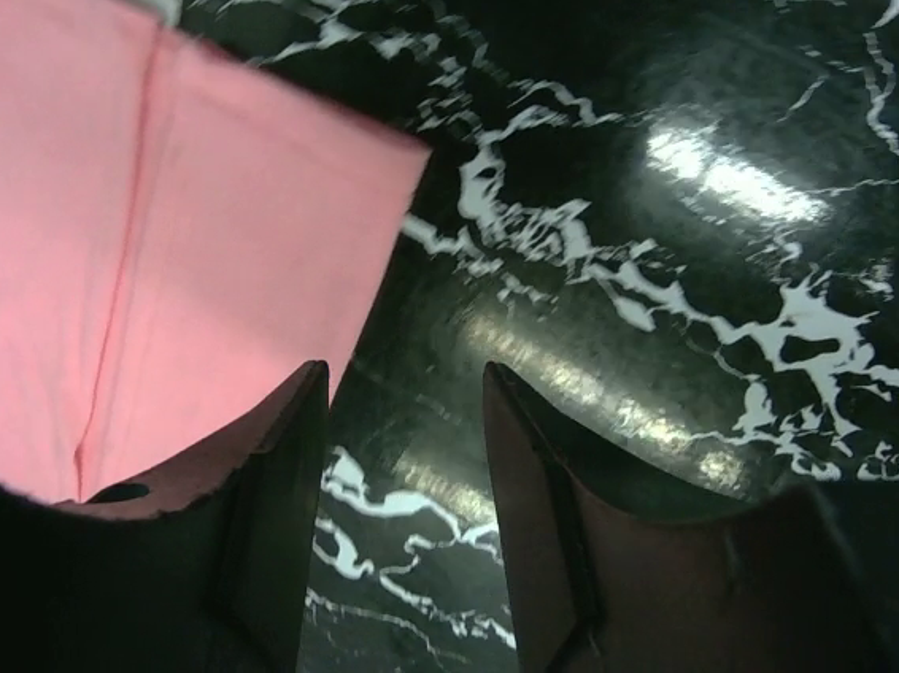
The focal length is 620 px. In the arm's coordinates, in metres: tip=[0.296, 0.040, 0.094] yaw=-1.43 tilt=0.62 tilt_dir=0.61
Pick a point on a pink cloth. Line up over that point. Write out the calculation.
Pink cloth: at (142, 227)
Where the gripper would land: (478, 282)
Offset right in the image: about -0.138 m
Offset up in the image: about 0.015 m
Image right, in the arm's axes = (cos(yaw), sin(yaw)) = (cos(-1.43), sin(-1.43)) = (0.140, -0.990)
Image up, in the arm's axes = (-sin(yaw), cos(yaw)) = (0.990, 0.140)
Move = offset right * image right + offset up * image up = -0.138 * (0.140, -0.990) + 0.015 * (0.990, 0.140) = (-0.004, 0.139) m
New position = tip + move = (0.296, 0.040) + (-0.004, 0.139) = (0.292, 0.179) m
Length of the move = sqrt((-0.004)^2 + 0.139^2) = 0.139 m
Lined up already (within 0.02 m)? 0.139 >= 0.02, so no
